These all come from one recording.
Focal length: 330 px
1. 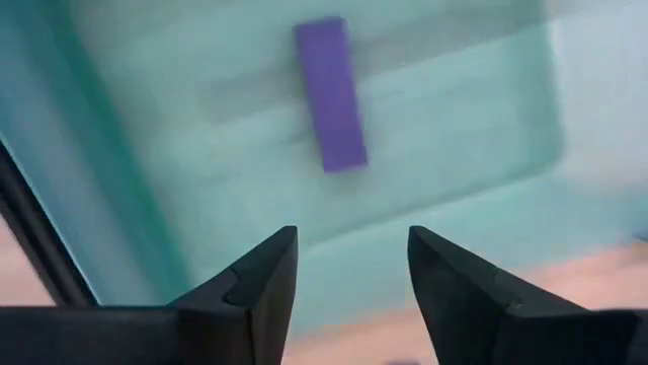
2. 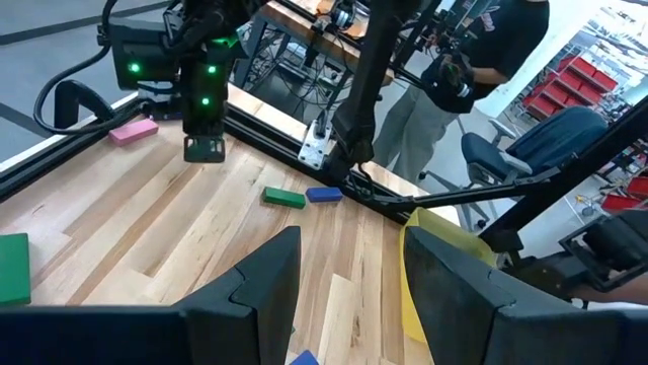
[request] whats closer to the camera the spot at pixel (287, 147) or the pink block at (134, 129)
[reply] The pink block at (134, 129).
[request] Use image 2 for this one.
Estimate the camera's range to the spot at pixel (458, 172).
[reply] About 303.7 centimeters from the camera.
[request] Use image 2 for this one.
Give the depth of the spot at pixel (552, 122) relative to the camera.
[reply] Approximately 238.0 centimeters.
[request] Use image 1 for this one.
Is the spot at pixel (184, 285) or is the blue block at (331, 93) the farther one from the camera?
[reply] The spot at pixel (184, 285) lies farther out.
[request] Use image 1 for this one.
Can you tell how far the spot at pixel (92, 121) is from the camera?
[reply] Maybe 17.2 centimeters.
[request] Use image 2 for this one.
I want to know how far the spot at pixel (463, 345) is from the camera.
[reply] 7.1 centimeters or so.
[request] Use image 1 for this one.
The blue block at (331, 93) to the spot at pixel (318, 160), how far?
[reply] Around 4.0 centimeters.
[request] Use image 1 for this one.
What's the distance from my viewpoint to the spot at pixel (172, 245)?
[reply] Maybe 20.2 centimeters.
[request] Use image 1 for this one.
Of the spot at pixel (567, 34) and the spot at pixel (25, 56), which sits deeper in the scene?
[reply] The spot at pixel (567, 34) sits farther back.
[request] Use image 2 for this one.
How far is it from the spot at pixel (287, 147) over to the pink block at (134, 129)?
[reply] I get 27.9 centimeters.
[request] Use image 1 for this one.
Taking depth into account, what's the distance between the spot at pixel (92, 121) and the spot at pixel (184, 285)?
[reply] About 11.2 centimeters, straight-line.
